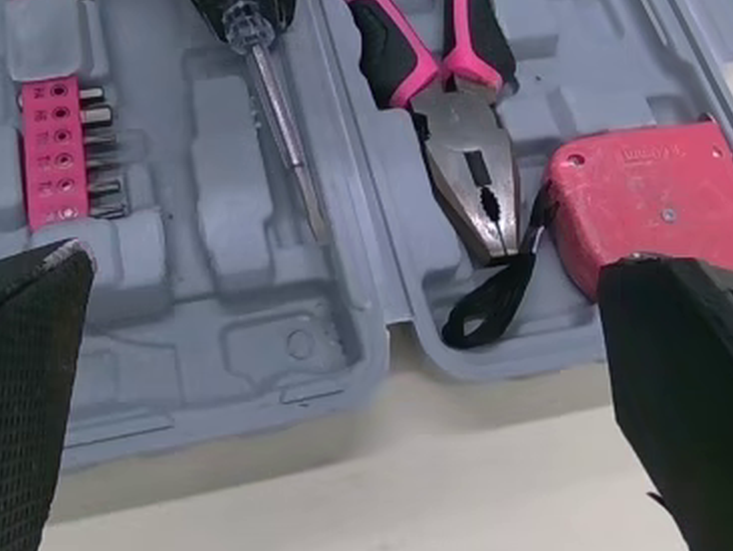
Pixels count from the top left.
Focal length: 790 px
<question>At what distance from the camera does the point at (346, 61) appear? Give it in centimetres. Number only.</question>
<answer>23.1</answer>
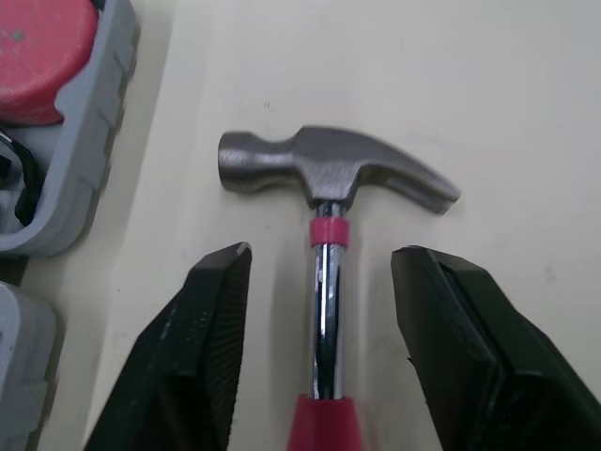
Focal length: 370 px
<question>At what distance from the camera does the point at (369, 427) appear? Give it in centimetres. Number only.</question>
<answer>9.8</answer>
